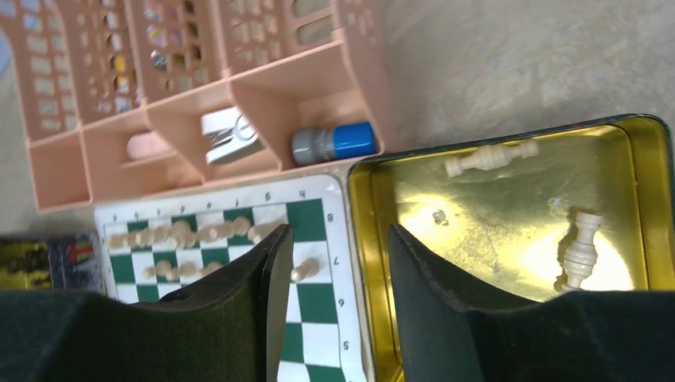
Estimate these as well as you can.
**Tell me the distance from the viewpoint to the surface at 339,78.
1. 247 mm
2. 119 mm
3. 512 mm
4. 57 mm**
1.

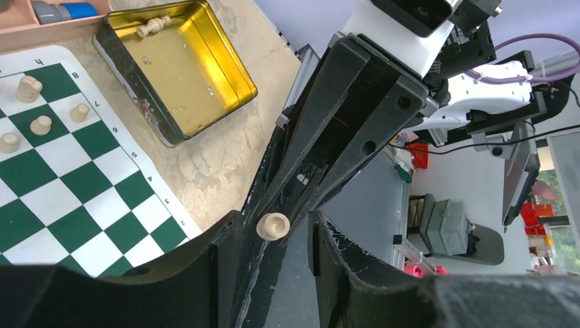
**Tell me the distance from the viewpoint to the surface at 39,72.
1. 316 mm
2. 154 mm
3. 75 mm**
1.

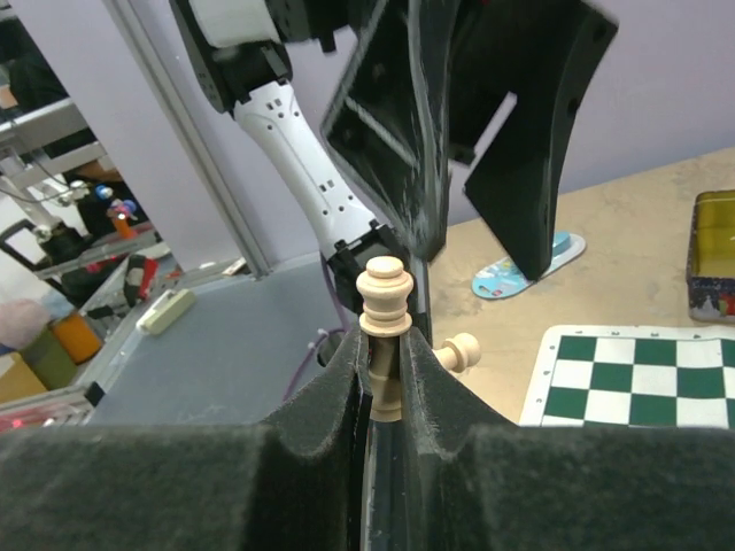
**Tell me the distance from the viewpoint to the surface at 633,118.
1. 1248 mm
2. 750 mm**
2.

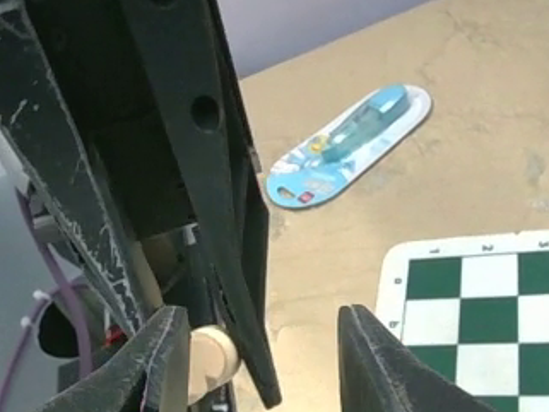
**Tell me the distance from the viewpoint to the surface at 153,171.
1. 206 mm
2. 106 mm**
1.

